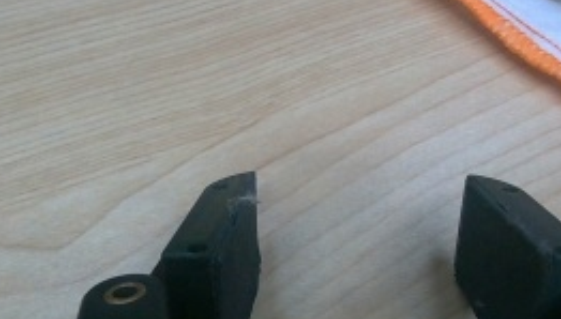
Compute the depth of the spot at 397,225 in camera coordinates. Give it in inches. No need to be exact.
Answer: It's roughly 4 inches from the lens.
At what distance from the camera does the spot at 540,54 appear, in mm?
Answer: Maybe 134 millimetres.
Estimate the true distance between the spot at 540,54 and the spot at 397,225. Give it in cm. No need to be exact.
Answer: About 7 centimetres apart.
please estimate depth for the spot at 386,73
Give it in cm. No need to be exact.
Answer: Roughly 14 centimetres from the viewpoint.
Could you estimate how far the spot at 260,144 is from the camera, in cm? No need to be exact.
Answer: Somewhere near 13 centimetres.
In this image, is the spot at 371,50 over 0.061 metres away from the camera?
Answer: yes
